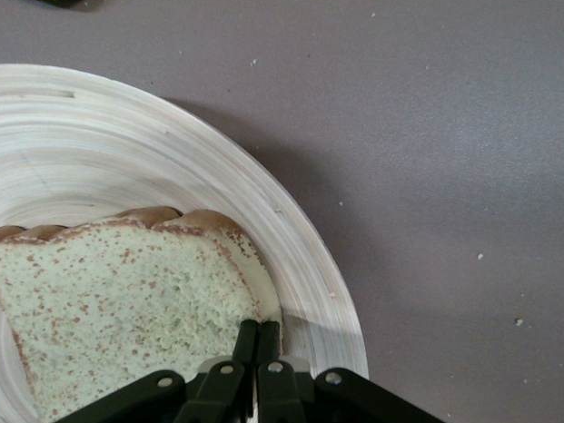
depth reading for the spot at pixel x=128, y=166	0.16 m.
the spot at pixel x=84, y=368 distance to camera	0.17 m.
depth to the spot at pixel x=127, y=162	0.16 m.
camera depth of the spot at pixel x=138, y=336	0.17 m.
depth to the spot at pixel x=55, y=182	0.18 m.
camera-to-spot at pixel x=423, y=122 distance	0.17 m.
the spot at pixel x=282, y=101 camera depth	0.18 m.
